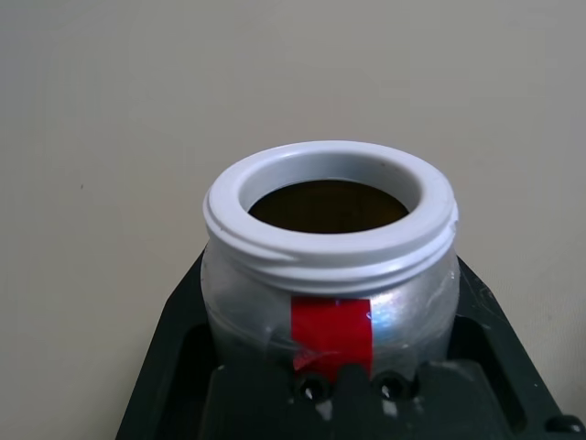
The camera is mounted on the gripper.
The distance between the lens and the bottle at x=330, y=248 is seven centimetres.
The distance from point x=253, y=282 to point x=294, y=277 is one centimetre.
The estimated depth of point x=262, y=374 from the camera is six centimetres.
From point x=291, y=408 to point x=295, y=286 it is two centimetres.
